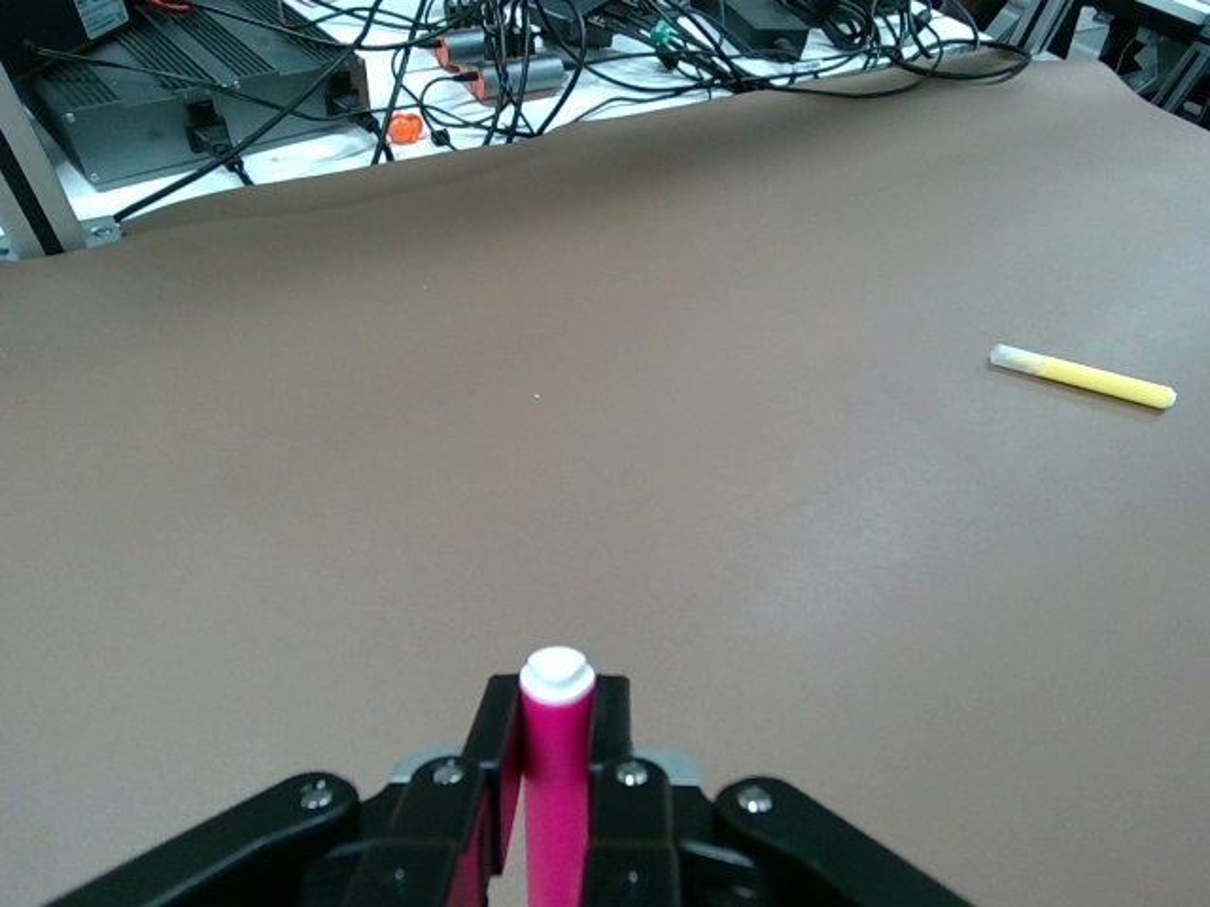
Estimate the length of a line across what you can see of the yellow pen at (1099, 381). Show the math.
Actual size ≈ 13.1 cm
Edge pixels: (991, 353), (1172, 400)
Size in the image = √((1172 − 991)² + (400 − 353)²) = 187 px
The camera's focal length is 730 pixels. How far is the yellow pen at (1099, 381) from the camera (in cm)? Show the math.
Distance from the camera = focal length × actual size ÷ size in the image = 730 × 13.1 ÷ 187 = 51.1 cm
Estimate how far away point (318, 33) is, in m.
0.674
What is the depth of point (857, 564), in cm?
41.3
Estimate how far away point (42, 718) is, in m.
0.316
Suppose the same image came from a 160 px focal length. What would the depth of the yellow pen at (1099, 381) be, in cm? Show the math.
Distance from the camera = focal length × actual size ÷ size in the image = 160 × 13.1 ÷ 187 = 11.2 cm
